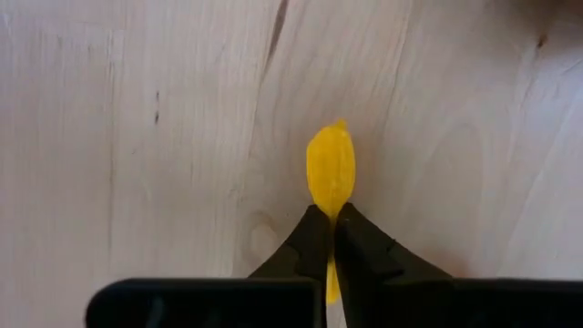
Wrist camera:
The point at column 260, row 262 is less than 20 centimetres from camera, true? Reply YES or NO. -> YES.
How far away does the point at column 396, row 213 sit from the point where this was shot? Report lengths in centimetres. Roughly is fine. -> 10 centimetres.
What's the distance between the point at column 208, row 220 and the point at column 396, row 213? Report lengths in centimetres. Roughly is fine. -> 7 centimetres.
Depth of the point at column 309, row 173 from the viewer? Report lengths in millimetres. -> 99 millimetres.
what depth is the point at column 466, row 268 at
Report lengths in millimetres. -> 107 millimetres.
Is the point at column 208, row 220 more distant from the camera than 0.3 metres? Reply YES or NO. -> NO.
